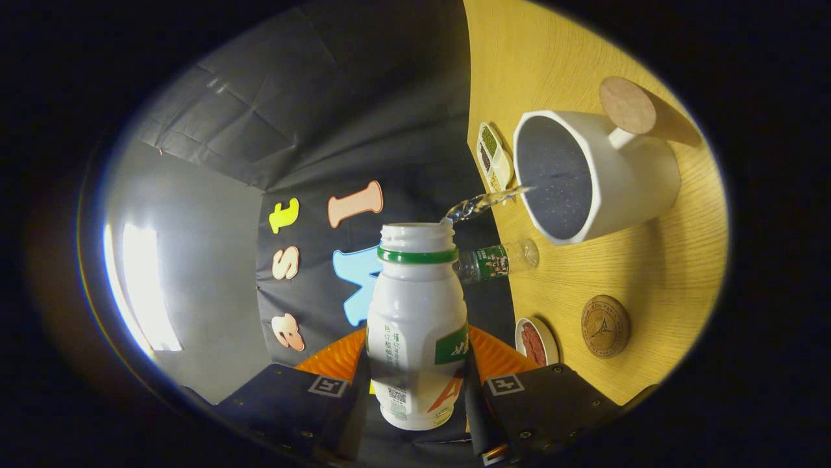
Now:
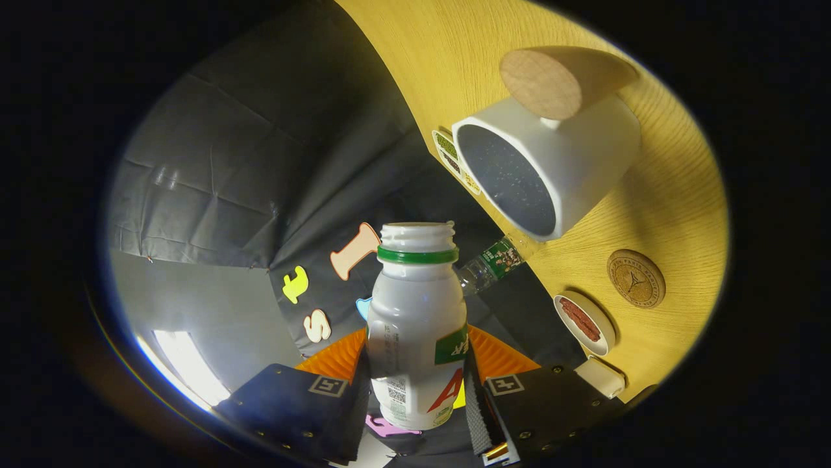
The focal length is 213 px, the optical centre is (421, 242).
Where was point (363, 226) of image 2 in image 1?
[373, 184]
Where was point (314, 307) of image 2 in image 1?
[291, 243]
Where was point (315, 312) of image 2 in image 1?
[290, 248]
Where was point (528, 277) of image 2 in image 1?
[503, 292]
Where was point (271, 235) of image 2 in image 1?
[283, 161]
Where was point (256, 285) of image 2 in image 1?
[246, 203]
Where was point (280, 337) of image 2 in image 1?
[245, 262]
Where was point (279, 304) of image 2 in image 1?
[259, 229]
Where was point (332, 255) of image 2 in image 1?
[332, 199]
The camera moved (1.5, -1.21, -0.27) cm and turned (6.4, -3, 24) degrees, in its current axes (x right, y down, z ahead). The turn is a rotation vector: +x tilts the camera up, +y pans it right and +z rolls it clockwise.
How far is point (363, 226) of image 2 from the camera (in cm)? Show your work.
Same point in image 1: (373, 184)
Lens distortion: too large to triangulate
Depth by eye ≈ 89.2 cm
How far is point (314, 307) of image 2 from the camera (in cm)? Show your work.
Same point in image 1: (291, 243)
Lens distortion: too large to triangulate
Depth by eye ≈ 93.0 cm
